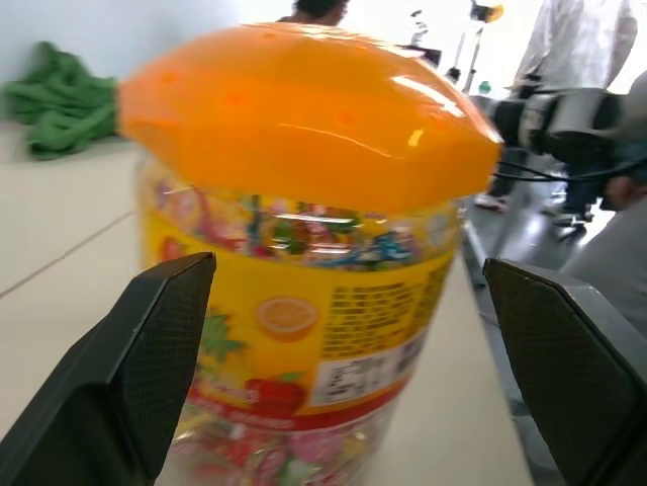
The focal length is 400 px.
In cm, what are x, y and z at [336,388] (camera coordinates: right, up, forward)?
(0.7, -4.9, 13.6)

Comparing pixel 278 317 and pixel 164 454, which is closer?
pixel 164 454

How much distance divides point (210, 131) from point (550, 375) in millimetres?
92

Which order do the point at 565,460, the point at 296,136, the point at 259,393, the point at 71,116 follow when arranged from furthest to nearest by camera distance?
1. the point at 71,116
2. the point at 259,393
3. the point at 296,136
4. the point at 565,460

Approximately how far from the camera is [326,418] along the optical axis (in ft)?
0.473

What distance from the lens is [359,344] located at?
0.128m

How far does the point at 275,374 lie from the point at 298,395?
0.043 ft

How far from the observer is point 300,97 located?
9.8 centimetres

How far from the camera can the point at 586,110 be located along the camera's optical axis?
14.23 inches

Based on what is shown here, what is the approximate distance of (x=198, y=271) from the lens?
8.8 centimetres

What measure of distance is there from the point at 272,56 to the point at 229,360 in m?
0.092

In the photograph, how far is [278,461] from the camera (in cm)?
15.9

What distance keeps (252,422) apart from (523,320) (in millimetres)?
100

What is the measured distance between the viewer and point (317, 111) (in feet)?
0.318

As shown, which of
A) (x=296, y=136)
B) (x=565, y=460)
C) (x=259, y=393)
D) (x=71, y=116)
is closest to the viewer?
(x=565, y=460)

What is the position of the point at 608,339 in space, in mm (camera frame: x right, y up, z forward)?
(45, -15, 60)

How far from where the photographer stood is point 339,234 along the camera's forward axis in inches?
4.28

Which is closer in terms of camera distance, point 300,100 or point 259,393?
point 300,100

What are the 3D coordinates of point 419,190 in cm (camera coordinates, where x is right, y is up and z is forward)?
(2.7, 1.4, 10.3)

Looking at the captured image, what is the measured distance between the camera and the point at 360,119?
0.098 metres

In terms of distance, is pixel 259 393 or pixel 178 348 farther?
pixel 259 393

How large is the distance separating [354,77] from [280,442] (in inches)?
5.11

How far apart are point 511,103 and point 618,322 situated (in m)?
0.425
